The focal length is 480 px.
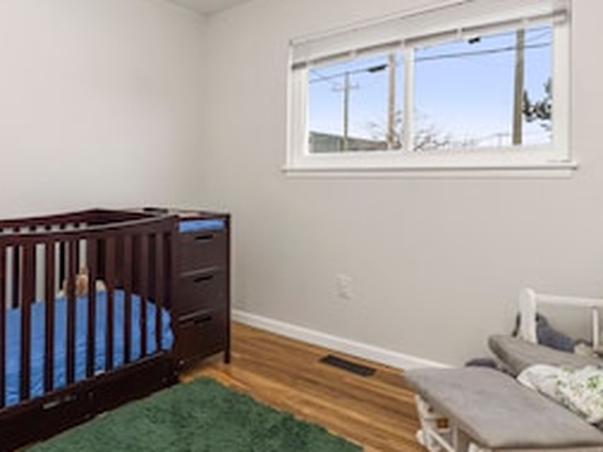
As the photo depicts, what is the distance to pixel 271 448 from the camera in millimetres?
1903

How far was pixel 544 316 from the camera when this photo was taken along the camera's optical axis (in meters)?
2.51

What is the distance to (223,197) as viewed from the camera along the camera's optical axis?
3.43 meters

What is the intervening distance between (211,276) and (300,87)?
138 cm

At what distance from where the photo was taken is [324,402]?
7.71 feet

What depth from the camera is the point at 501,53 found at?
2614 mm

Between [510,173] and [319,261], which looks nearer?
[510,173]

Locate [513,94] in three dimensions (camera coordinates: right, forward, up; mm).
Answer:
(908, 2610, 648)

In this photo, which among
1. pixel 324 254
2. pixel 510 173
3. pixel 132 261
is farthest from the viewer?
pixel 324 254

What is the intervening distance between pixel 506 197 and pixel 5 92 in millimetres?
2507

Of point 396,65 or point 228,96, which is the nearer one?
point 396,65

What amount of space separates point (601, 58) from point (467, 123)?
56 cm

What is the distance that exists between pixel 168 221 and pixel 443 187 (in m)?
1.40

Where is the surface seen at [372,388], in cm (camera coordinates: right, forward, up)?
(25, 256, -77)

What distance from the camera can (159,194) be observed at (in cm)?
317

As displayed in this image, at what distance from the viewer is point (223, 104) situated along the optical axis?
11.1 feet

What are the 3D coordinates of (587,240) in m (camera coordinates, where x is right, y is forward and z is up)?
(1.10, 2.44, -0.04)

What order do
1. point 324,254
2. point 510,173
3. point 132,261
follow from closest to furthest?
point 132,261 < point 510,173 < point 324,254

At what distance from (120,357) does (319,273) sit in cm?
138

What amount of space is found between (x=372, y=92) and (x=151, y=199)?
153 cm

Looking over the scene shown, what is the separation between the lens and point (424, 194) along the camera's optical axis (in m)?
2.76

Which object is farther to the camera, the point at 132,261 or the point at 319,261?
the point at 319,261

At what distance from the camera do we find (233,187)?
3.38 m
